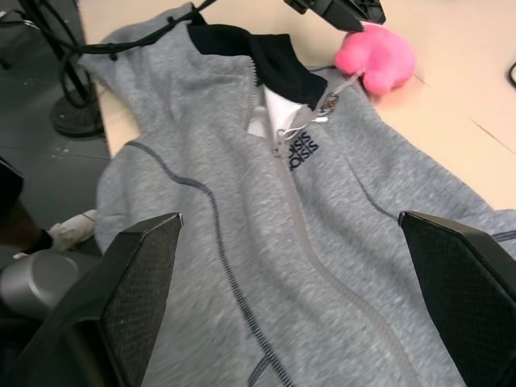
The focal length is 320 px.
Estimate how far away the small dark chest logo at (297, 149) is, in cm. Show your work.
Real span ≈ 2.1 cm
Endpoints: (291, 143), (306, 159)
Span in the image = √((306 − 291)² + (159 − 143)²) = 22 px
Depth = focal length × real span / span in the image = 320 × 2.1 / 22 = 30.5 cm
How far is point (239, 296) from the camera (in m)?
0.217
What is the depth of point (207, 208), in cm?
24.0
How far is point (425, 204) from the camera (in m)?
0.268
